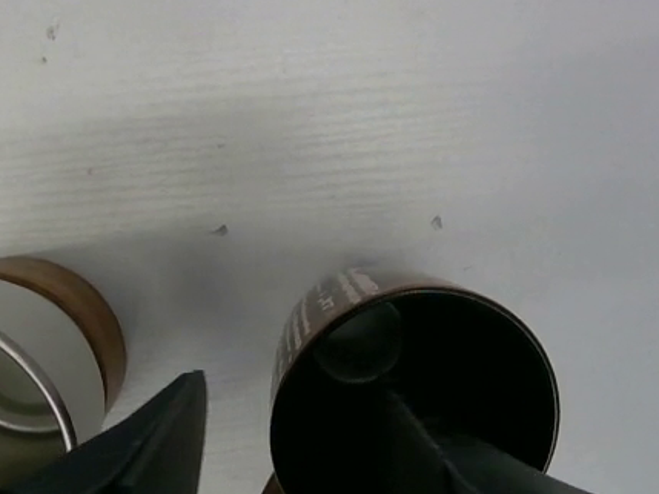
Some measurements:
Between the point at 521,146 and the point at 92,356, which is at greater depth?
the point at 521,146
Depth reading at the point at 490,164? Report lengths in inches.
approximately 8.5 inches
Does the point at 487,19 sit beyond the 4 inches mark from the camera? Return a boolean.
true
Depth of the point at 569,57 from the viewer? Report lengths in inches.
approximately 8.5 inches
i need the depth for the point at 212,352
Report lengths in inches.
approximately 8.4 inches
